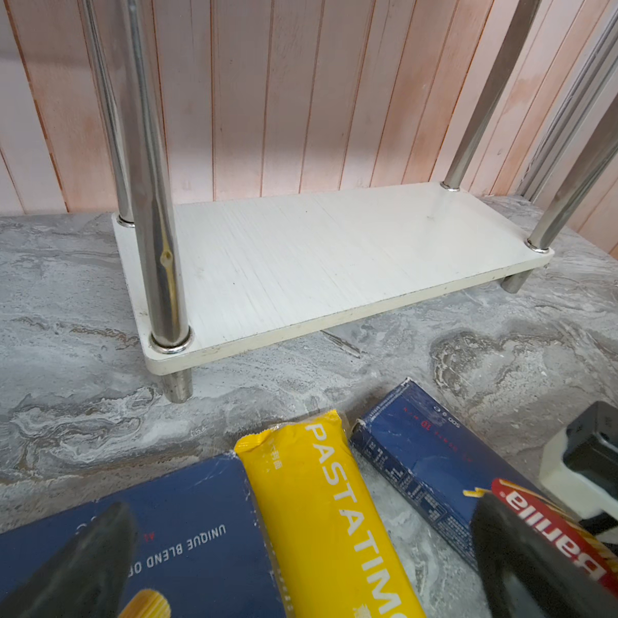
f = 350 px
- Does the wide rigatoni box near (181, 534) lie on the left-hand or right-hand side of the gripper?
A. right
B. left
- B
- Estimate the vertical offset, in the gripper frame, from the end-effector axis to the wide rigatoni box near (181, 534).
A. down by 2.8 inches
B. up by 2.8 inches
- A
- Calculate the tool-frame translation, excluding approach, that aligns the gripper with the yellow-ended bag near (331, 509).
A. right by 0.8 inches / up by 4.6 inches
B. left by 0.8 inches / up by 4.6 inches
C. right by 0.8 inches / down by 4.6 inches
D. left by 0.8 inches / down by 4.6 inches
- C
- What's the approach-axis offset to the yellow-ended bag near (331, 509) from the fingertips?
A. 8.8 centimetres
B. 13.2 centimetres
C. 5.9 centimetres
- A
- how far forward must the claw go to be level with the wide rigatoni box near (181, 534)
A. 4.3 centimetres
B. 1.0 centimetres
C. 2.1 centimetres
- A
